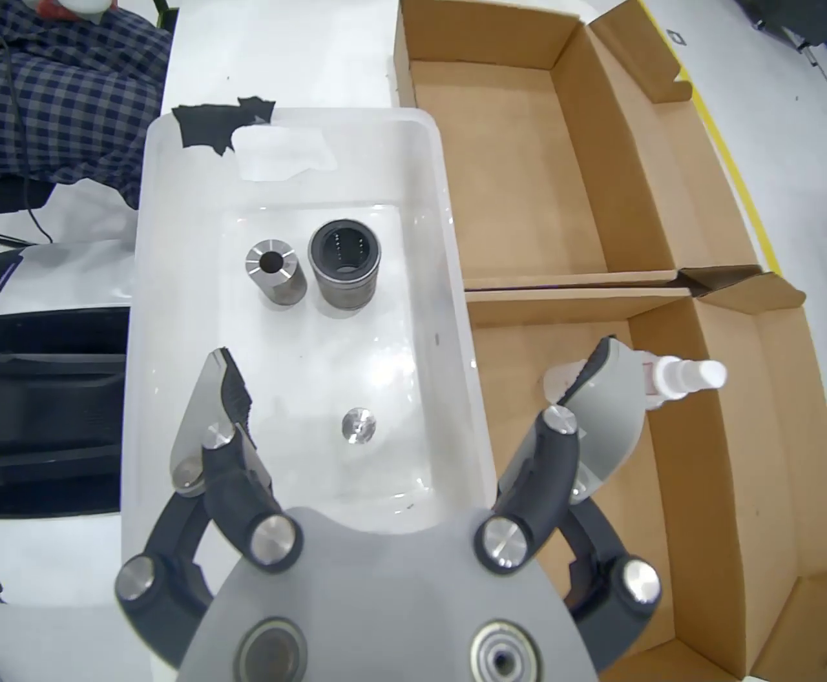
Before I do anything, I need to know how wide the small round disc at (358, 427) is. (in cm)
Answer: 2.8 cm
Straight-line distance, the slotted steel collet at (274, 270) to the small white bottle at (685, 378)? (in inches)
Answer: 11.1 in
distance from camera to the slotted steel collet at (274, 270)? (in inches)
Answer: 9.6 in
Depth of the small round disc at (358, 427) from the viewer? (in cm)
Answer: 25.7 cm
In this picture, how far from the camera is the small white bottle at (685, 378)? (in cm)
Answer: 16.2 cm
